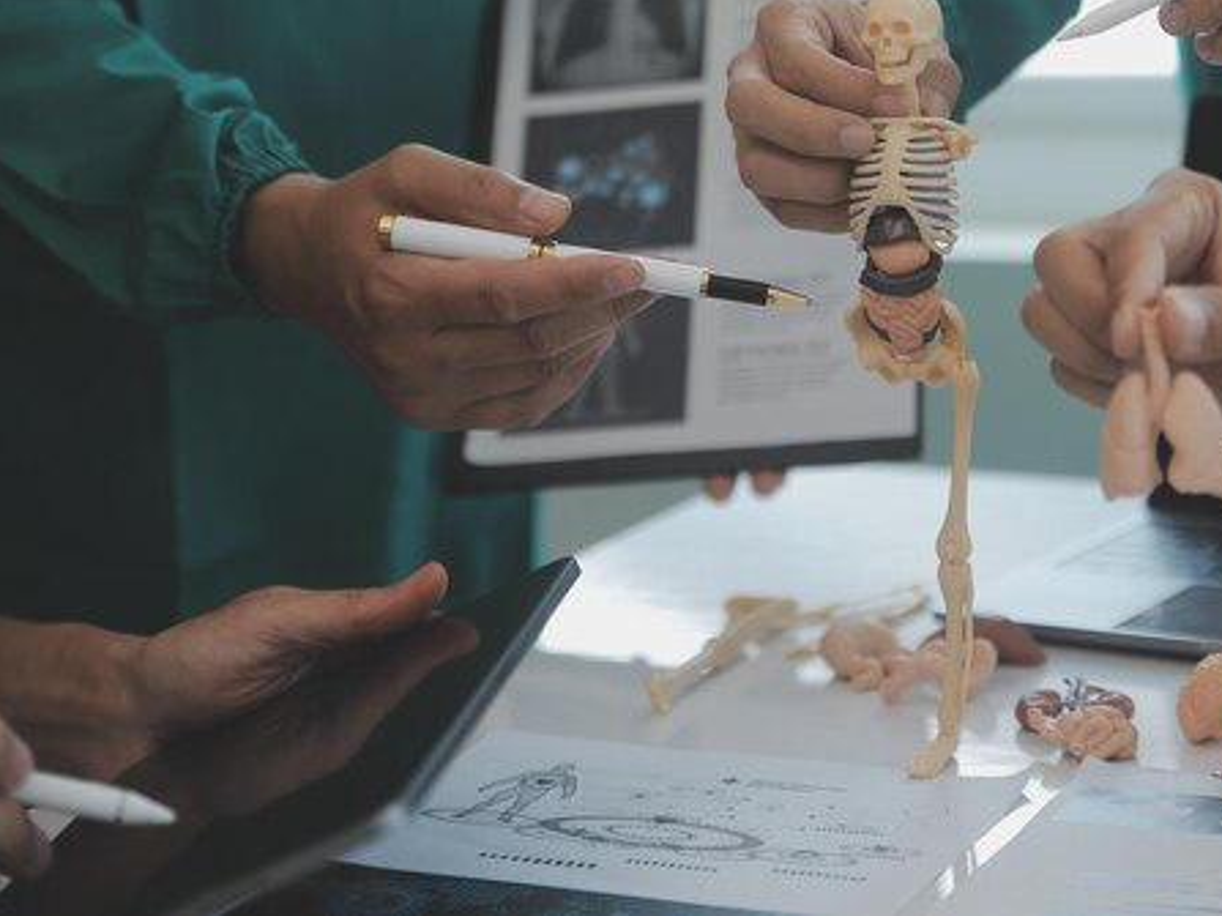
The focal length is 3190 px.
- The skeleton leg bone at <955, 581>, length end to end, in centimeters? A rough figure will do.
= 14
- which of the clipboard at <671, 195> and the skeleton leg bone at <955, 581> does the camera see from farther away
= clipboard
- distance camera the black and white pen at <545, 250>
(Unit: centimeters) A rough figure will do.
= 112
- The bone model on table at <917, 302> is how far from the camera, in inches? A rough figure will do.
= 41
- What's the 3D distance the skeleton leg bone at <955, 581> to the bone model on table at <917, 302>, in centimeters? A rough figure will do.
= 10
